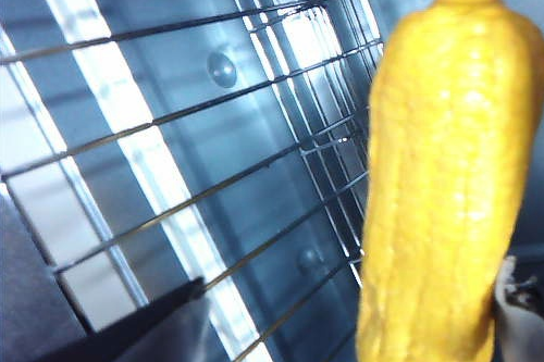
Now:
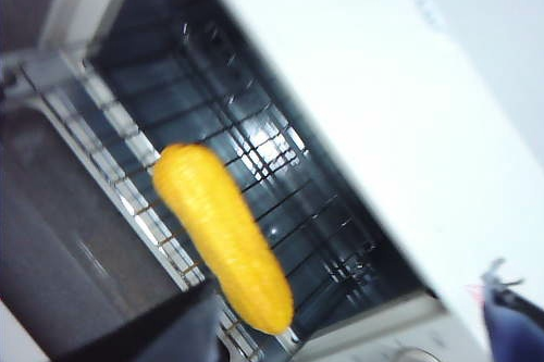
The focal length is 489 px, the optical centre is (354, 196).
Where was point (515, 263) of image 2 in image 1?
out of view
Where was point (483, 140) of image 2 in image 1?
out of view
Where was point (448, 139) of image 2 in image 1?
out of view
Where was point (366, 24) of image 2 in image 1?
out of view
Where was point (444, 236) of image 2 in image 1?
out of view
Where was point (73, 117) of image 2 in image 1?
out of view
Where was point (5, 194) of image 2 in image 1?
out of view
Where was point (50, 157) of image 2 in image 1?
out of view
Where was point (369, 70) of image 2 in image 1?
out of view
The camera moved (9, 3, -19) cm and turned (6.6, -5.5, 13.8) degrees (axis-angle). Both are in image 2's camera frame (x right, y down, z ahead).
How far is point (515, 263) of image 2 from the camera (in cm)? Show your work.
In image 1: out of view, so can't triangulate
Depth by eye ≈ 31.9 cm
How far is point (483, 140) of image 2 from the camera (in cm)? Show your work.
In image 1: out of view, so can't triangulate
Depth by eye ≈ 36.5 cm
